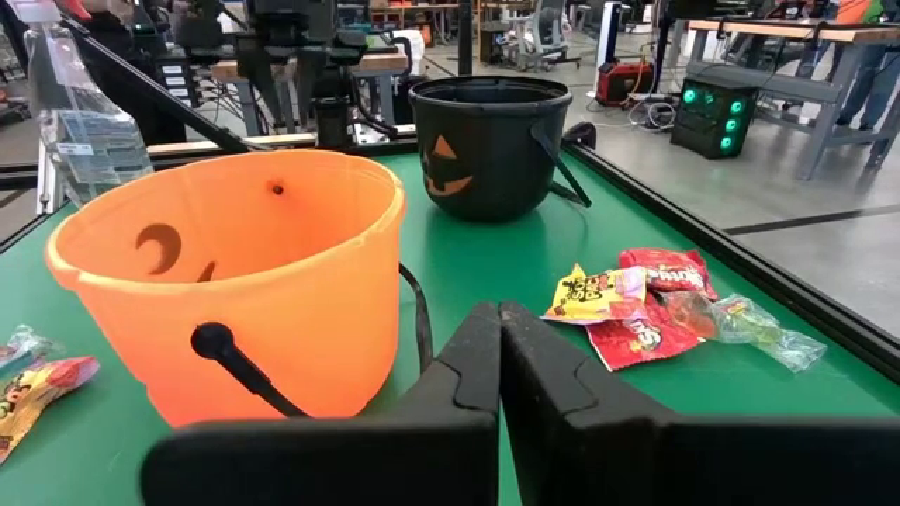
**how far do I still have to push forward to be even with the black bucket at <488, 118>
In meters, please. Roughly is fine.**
about 0.36 meters

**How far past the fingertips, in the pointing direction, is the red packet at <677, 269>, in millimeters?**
about 271 millimeters

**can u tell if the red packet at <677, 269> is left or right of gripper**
right

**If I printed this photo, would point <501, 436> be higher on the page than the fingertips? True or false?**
false

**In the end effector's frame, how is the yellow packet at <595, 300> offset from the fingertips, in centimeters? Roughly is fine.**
10 centimeters to the right; 10 centimeters down; 22 centimeters forward

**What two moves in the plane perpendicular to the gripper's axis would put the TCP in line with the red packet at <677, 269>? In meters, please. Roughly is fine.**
0.19 meters to the right; 0.10 meters down

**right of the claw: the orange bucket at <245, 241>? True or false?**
false

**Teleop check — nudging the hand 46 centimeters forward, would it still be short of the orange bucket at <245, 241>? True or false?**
false

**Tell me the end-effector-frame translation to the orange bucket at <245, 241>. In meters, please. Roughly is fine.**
0.16 meters to the left; 0.06 meters down; 0.22 meters forward

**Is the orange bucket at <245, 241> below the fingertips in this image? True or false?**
false

